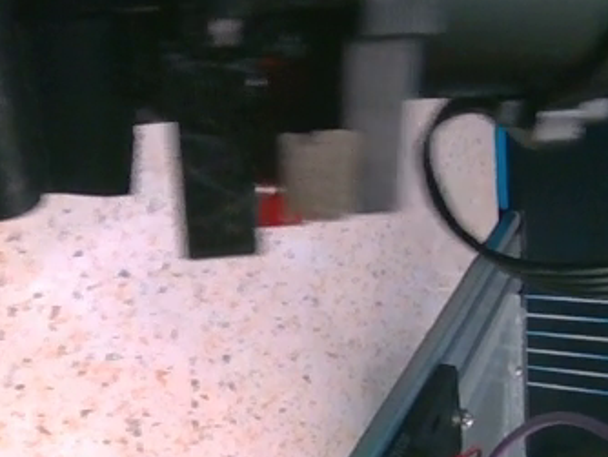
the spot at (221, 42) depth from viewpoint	63 mm
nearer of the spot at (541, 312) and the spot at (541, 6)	the spot at (541, 6)
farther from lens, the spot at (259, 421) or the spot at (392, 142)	the spot at (259, 421)
